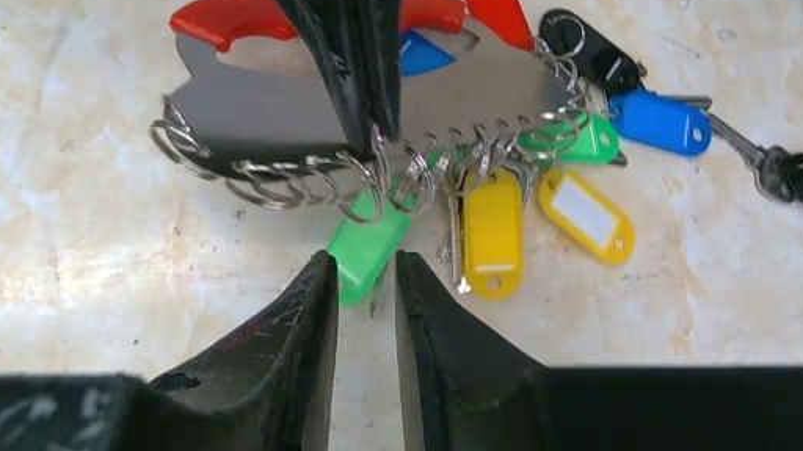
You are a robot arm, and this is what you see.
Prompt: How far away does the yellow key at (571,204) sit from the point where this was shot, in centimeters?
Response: 24.2 cm

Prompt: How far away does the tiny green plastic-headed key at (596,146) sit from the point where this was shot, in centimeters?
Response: 24.2 cm

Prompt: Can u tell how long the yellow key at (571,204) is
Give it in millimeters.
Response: 48 mm

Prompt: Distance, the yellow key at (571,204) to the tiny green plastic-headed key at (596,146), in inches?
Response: 1.0 in

